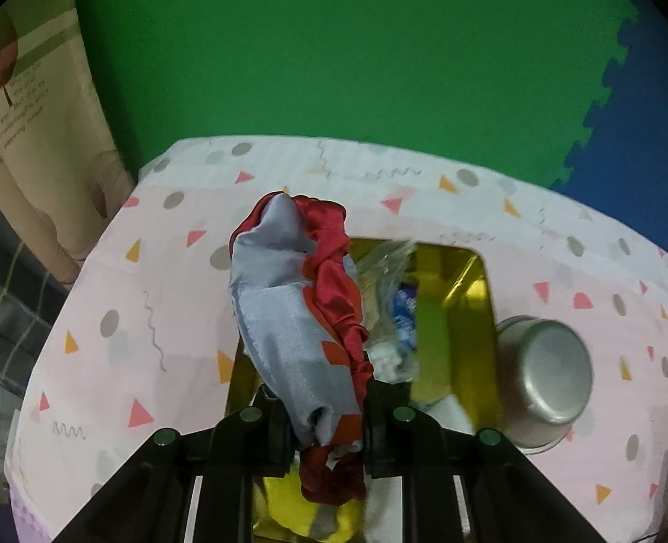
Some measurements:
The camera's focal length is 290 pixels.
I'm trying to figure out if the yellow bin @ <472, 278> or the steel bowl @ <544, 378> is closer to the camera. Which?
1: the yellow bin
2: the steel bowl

2

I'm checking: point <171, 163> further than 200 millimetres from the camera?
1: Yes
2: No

1

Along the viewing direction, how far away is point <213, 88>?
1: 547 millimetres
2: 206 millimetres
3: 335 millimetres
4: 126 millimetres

3

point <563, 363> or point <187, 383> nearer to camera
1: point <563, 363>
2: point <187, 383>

1

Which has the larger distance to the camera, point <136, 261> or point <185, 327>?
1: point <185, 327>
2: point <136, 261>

2

